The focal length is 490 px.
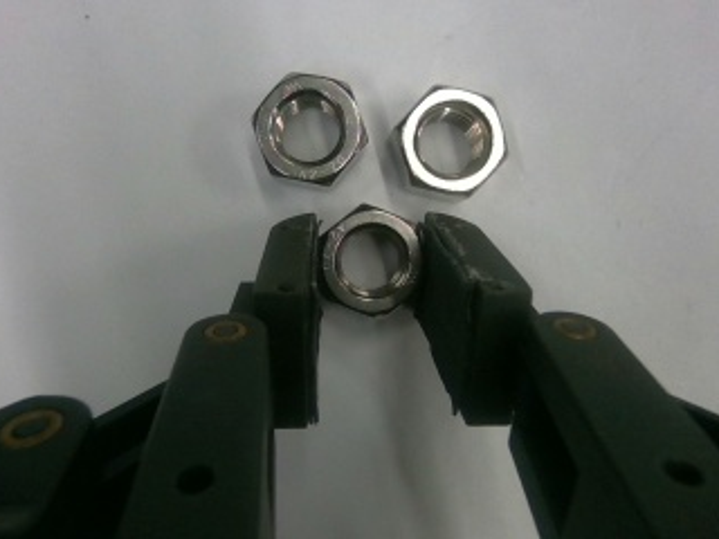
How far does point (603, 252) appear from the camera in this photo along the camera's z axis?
0.361 ft

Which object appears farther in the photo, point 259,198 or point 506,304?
point 259,198

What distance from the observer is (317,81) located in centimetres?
9.4

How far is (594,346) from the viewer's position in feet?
0.23

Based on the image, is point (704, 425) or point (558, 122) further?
point (558, 122)

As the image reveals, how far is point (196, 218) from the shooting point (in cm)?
10.6

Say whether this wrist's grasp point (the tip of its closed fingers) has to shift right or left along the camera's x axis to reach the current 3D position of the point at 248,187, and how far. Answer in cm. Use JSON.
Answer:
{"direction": "left", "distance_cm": 2.8}

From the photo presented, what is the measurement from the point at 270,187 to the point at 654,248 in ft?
0.28

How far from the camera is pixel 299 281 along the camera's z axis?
0.07 meters

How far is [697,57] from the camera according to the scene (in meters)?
0.11

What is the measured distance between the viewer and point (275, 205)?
0.11 meters

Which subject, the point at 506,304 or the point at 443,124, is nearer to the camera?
the point at 506,304

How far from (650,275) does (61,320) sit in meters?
0.13

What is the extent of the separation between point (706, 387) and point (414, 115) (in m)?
0.09

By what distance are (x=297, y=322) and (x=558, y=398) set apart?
0.04 metres

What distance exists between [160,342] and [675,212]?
117 millimetres

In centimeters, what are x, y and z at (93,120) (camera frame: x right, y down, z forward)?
(-5.9, -3.3, 10.4)

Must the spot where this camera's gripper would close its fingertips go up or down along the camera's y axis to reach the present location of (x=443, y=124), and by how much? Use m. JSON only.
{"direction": "up", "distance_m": 0.038}

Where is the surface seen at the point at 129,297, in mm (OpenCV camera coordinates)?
(-51, 6, 106)

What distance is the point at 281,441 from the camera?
10.8 cm

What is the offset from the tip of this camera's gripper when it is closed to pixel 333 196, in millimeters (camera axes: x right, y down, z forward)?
(-9, -22, -6)

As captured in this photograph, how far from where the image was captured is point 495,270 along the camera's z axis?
0.08 metres

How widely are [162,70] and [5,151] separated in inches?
1.56

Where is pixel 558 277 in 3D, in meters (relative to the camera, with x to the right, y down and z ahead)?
(0.044, 0.002, 0.110)

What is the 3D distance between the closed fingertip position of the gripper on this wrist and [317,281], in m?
0.03
